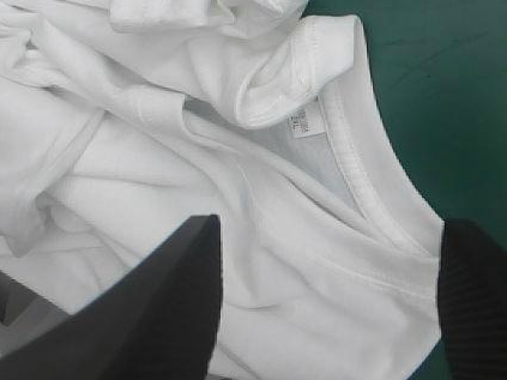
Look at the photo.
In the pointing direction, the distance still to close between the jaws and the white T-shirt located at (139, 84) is 157 mm.
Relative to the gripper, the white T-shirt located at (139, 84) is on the left.
